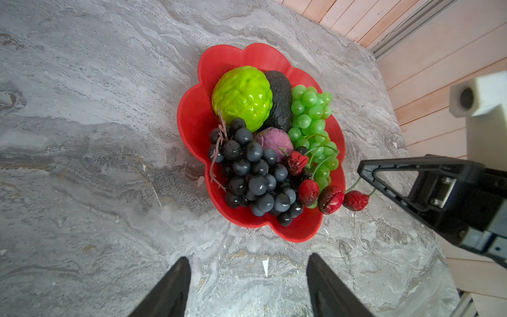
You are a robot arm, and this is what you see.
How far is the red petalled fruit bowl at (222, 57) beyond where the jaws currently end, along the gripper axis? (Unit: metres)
0.199 metres
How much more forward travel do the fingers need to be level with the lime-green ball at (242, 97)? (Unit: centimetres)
14.3 centimetres
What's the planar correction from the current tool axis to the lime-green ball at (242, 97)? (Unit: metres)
0.004 metres left, 0.061 metres up
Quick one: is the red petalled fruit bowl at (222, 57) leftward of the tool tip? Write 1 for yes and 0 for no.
1
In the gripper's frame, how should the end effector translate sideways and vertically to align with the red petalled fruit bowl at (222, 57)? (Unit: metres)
0.030 metres left, 0.099 metres up
